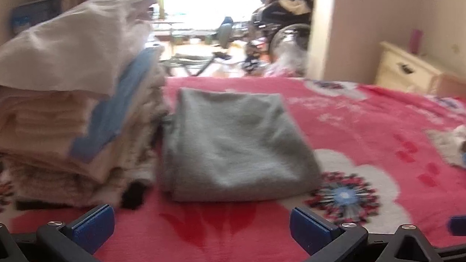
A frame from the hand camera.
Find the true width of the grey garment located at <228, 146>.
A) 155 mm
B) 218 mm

B)

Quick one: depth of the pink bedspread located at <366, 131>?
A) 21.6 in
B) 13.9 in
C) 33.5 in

A)

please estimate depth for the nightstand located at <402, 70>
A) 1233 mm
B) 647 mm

A)

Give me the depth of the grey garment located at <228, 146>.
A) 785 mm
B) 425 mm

B)

